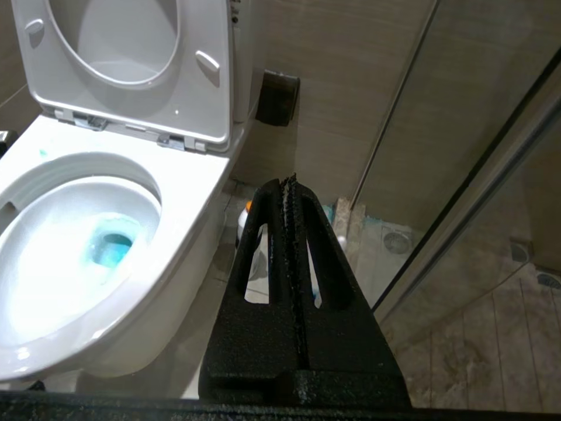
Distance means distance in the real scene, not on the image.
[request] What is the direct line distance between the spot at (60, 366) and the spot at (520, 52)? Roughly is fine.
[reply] 0.93m
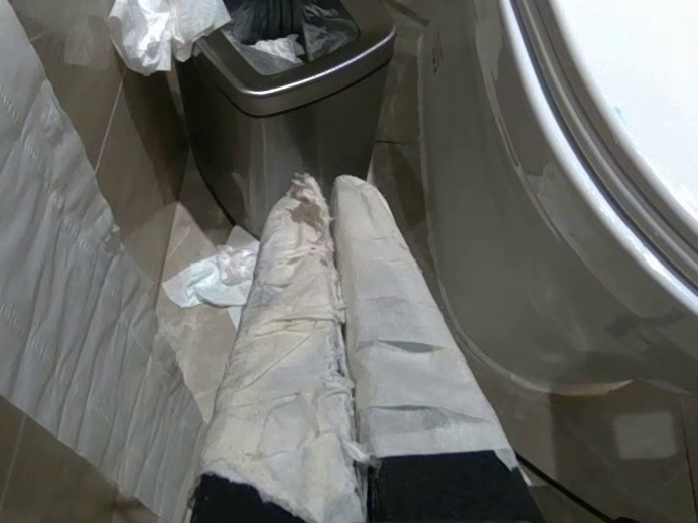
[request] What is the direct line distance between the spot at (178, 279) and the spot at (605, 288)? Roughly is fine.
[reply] 0.52m
